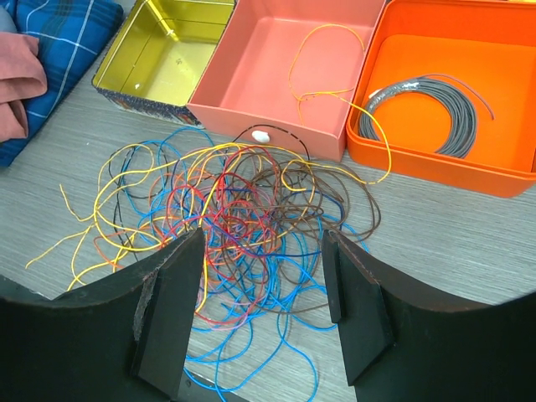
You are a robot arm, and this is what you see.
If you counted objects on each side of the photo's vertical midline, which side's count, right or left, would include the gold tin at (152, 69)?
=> Left.
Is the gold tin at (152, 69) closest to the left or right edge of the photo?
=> Left.
